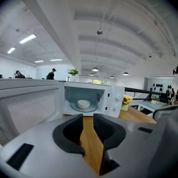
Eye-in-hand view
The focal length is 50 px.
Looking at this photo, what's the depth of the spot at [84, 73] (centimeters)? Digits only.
621
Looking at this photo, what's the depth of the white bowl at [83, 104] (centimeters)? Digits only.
39
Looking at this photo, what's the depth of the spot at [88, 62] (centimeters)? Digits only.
490
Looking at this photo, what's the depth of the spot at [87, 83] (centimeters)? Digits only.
33
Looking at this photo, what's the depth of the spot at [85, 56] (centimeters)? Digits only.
411
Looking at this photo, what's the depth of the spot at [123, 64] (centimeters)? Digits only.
437
